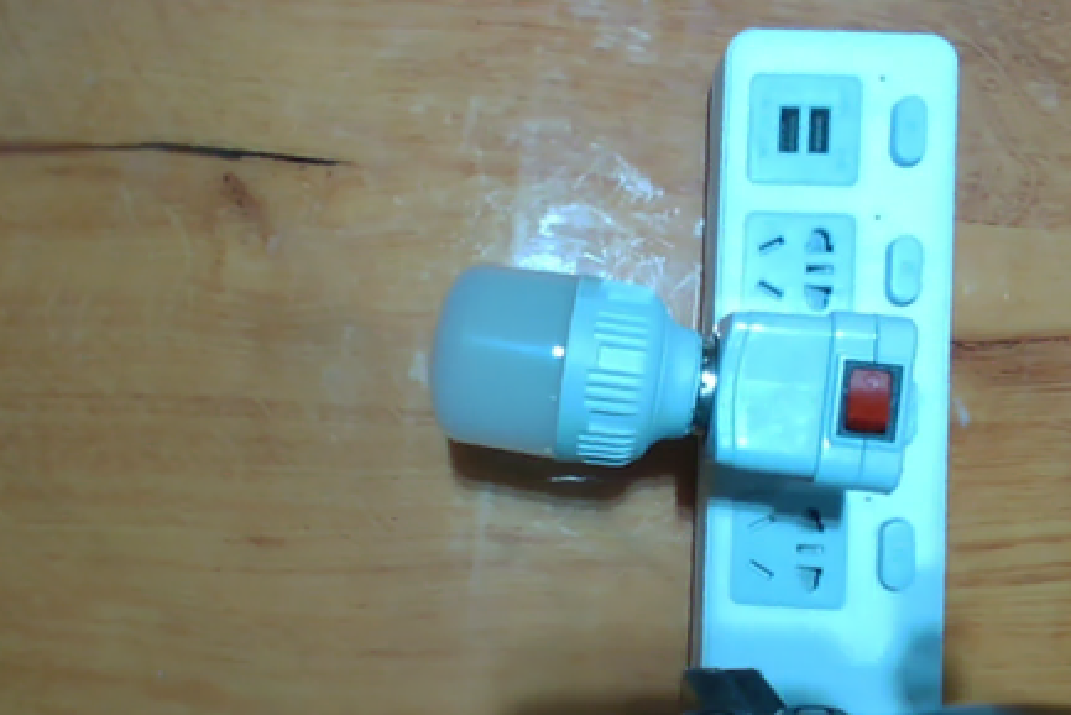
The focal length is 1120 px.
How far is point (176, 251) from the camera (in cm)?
37.1
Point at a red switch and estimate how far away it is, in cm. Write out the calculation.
Position in the image: (871, 384)
Endpoints: (865, 434), (872, 370)
Apparent size = √((872 - 865)² + (434 - 370)²) = 64 px
Physical size ≈ 1.5 cm
Depth = focal length · physical size / apparent size = 1120 · 1.5 / 64 = 26.2 cm
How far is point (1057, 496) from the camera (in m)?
0.359
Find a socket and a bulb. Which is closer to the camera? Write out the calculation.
Socket: at (800, 256), depth ≈ 33.4 cm
Bulb: at (570, 362), depth ≈ 27.5 cm
Comparison: 27.5 < 33.4
Answer: bulb
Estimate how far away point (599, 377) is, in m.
0.274
